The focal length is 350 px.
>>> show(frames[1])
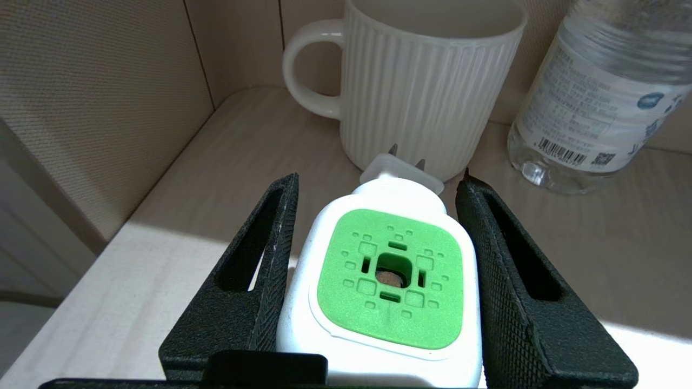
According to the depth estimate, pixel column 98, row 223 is 17.9 centimeters from the camera.
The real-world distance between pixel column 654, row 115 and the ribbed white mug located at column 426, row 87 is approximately 12.1 centimeters.
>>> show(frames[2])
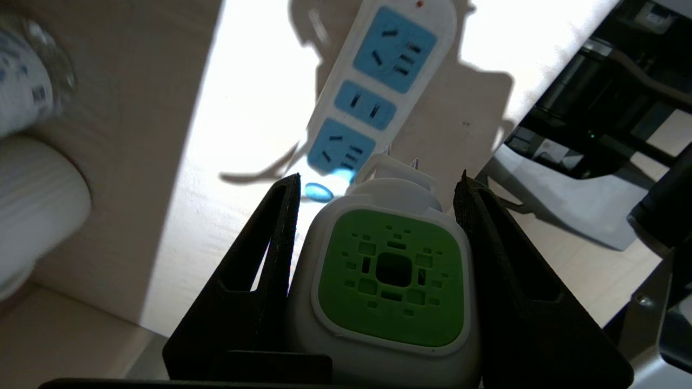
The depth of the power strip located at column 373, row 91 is 20.3 centimeters.
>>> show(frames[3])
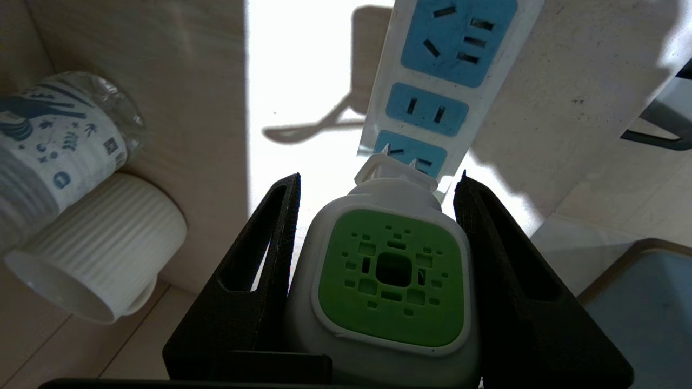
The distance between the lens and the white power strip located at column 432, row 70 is 14.7 centimeters.
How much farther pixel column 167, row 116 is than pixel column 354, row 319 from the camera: 17.5 centimeters.
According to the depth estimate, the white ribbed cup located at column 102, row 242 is 26.1 centimeters from the camera.
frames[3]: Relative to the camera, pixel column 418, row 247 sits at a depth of 8.6 centimeters.
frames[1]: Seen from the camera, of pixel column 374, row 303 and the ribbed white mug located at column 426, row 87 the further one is the ribbed white mug located at column 426, row 87.
